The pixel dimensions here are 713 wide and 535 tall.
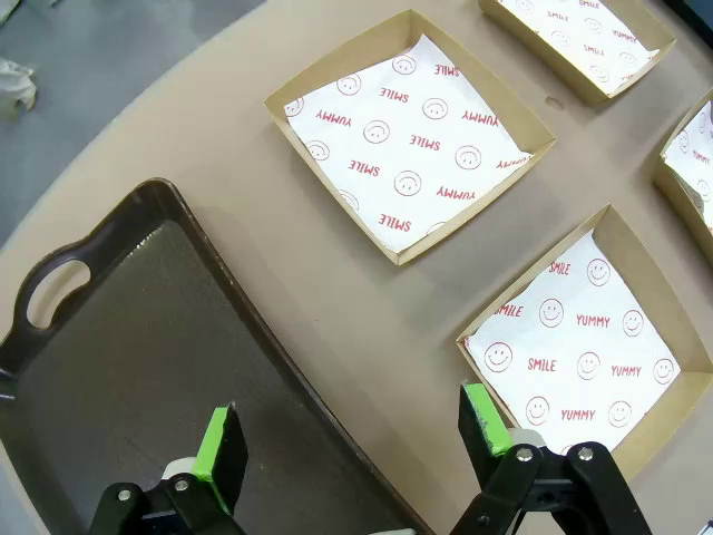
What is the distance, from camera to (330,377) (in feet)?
0.798

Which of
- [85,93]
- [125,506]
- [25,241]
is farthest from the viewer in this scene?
[85,93]

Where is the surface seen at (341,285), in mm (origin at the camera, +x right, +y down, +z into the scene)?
(-9, 8, 252)

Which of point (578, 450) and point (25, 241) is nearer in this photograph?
point (578, 450)

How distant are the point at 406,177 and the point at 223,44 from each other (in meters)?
0.205

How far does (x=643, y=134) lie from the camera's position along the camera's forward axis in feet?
0.805

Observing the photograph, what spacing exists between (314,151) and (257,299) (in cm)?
10.6

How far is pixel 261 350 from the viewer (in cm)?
24.6

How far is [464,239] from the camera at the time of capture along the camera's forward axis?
248mm

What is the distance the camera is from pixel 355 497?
0.225 meters

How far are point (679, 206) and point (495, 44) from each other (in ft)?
0.616

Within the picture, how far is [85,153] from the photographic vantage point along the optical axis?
299 millimetres

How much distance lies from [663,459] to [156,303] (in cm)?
38.3

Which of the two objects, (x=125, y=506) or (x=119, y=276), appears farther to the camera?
(x=119, y=276)

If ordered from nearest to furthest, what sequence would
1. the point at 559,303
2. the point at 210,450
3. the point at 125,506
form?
the point at 125,506, the point at 210,450, the point at 559,303

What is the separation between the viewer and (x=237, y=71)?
28.9 centimetres

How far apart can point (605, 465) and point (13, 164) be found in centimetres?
143.7

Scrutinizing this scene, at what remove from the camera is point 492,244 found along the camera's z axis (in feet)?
0.807

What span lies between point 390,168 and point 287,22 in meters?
0.168

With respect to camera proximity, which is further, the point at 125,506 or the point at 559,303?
the point at 559,303

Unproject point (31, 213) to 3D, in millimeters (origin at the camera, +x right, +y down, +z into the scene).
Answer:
(-315, -58, 298)

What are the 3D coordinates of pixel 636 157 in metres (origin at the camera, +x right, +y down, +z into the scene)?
(0.211, -0.087, 0.243)

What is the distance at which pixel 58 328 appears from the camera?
10.59 inches
